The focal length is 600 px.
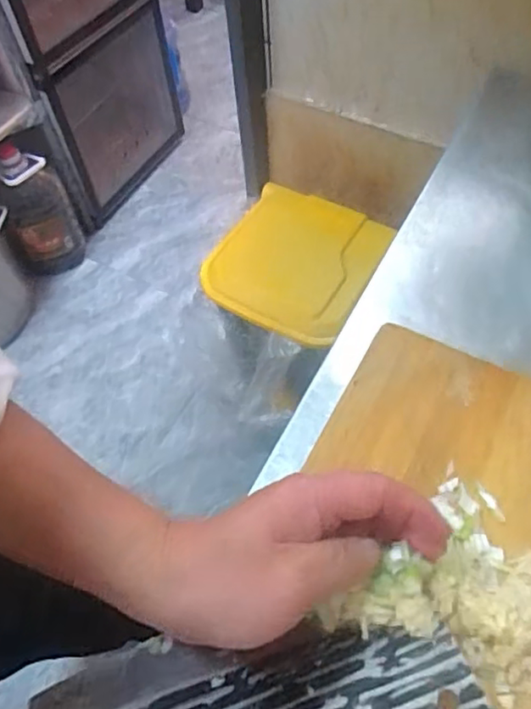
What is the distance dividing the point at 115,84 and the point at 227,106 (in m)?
0.319

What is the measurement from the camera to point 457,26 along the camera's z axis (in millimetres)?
755

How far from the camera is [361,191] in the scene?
3.287ft

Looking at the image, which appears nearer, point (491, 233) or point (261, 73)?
point (491, 233)

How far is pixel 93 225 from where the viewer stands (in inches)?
60.63

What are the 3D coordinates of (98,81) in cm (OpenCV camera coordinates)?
(-45.2, -74.5, 156.7)

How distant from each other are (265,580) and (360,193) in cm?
84.0

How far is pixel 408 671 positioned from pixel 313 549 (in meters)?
0.071

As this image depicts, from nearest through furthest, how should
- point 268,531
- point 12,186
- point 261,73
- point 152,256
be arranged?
point 268,531
point 261,73
point 12,186
point 152,256

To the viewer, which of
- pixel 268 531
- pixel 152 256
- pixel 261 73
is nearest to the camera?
pixel 268 531

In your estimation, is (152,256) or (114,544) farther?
(152,256)

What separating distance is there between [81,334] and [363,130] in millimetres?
836

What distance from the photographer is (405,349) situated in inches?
16.14

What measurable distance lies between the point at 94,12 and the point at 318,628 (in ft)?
4.713

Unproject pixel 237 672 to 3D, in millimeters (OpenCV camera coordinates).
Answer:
(-12, 144, 309)

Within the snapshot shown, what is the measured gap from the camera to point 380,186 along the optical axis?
968mm

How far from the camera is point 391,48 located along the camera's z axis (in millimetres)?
829

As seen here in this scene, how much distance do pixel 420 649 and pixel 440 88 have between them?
741 mm

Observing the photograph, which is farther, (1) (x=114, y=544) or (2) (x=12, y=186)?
(2) (x=12, y=186)

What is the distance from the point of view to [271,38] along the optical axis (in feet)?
2.904

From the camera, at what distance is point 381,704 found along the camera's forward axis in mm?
286

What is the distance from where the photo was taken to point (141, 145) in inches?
63.84

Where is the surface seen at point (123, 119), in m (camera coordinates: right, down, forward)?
(-0.392, -0.654, 1.609)
